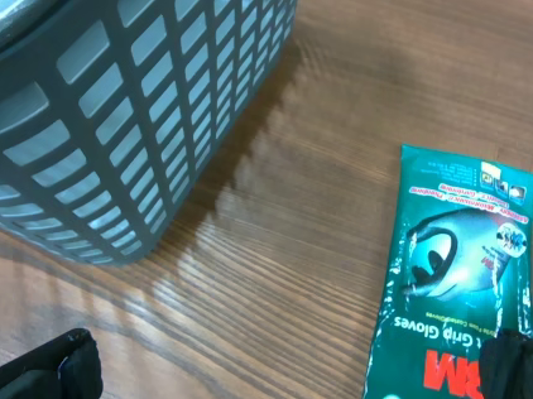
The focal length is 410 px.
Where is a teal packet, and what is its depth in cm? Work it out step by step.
Location: (456, 291)
Edges: (384, 288), (532, 312)
Size in the image = sqrt((532 - 384)^2 + (312 - 288)^2) = 150 px
Real size ≈ 13.0 cm
Distance from the camera = focal length * real size / size in the image = 410 * 13.0 / 150 = 35.5 cm
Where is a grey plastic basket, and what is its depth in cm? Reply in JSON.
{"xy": [61, 133], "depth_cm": 17.1}
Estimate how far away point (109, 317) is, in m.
0.344
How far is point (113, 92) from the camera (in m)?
0.189
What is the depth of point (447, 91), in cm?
48.3
